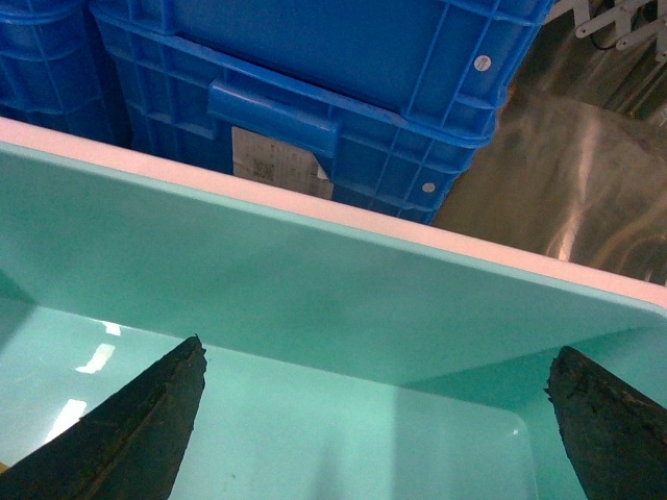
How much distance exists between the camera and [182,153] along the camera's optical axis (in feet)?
1.264

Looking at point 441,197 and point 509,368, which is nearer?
point 509,368

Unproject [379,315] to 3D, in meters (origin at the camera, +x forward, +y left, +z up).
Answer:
(0.174, -0.016, -0.023)

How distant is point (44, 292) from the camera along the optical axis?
0.200 meters

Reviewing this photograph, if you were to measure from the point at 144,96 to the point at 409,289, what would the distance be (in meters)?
0.305

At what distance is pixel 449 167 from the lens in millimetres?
323

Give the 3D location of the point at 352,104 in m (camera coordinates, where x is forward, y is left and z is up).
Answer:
(0.299, -0.009, 0.112)

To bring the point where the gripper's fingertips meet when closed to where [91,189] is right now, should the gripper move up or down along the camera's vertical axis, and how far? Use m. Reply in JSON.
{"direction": "up", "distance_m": 0.047}

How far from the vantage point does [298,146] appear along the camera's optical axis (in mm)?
328

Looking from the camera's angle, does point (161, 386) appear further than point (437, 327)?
No

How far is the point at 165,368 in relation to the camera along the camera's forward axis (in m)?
0.084

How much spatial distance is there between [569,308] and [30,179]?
0.199 metres

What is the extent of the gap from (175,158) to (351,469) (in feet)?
1.049

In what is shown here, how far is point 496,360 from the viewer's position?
0.618 ft

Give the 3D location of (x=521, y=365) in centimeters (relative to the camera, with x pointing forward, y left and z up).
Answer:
(18.8, -8.2, -4.8)

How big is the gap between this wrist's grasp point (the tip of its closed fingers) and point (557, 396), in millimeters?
43

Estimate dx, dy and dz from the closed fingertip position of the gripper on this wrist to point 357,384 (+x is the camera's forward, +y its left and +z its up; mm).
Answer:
(113, 0, -41)

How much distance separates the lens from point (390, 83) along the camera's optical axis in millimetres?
291

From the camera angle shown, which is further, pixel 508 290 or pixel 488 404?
pixel 488 404

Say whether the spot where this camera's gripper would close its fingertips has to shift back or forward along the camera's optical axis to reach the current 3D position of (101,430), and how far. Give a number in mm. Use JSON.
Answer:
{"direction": "back", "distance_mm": 33}

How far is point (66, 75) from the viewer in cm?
32.5

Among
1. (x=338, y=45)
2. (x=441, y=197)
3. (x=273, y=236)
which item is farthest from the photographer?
(x=441, y=197)

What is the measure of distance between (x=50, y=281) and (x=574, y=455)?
21.5 centimetres

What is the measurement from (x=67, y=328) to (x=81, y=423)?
0.537 feet

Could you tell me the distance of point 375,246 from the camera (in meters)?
0.145

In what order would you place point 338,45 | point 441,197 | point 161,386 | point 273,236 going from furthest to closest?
point 441,197, point 338,45, point 273,236, point 161,386
